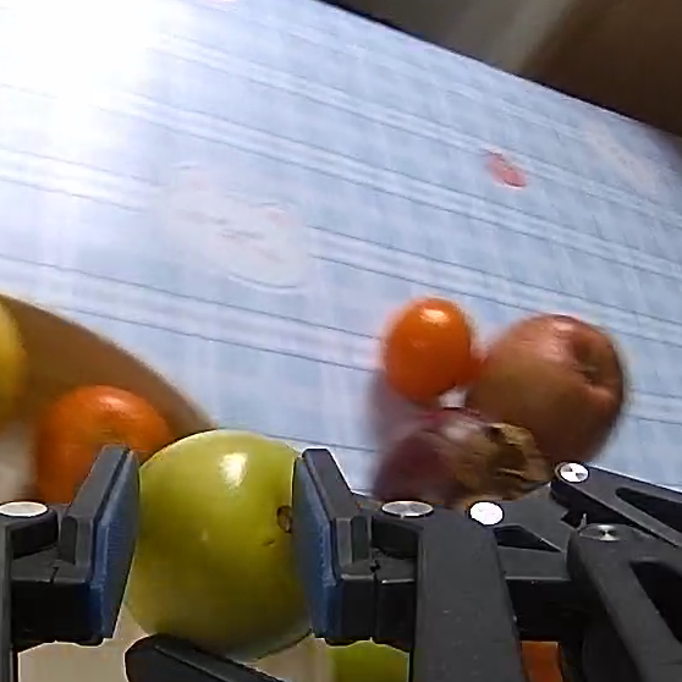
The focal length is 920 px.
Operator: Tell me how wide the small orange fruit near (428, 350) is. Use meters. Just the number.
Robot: 0.037
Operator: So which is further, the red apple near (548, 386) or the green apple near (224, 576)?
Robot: red apple
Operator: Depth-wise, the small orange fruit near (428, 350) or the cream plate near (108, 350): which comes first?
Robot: cream plate
